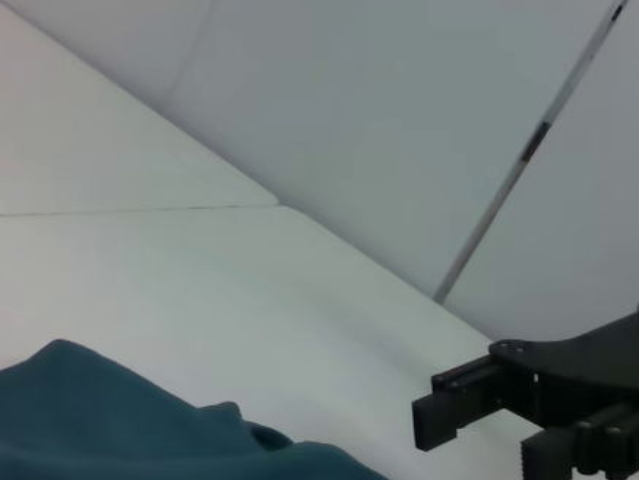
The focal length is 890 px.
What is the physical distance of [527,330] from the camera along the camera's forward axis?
849mm

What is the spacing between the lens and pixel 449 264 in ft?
2.858

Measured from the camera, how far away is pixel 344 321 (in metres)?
0.699

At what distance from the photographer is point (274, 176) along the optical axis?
94.0 centimetres

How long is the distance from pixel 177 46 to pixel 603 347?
67.6 centimetres

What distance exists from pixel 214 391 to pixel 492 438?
0.240m

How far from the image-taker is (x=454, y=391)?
1.365 feet

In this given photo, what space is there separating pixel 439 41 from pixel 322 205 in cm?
20.1

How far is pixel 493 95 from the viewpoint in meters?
0.836

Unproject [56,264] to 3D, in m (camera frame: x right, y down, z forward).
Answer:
(-0.159, 0.015, 0.536)

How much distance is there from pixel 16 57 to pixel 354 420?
0.555 metres

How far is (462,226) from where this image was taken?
2.829ft

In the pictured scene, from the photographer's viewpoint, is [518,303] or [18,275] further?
[518,303]

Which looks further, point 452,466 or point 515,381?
point 452,466

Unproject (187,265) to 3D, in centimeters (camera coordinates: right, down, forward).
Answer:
(-9.5, 1.8, 63.7)

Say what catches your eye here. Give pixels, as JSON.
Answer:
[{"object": "shirt", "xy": [56, 473]}]

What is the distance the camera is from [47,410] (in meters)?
0.394

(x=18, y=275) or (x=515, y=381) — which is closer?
(x=515, y=381)
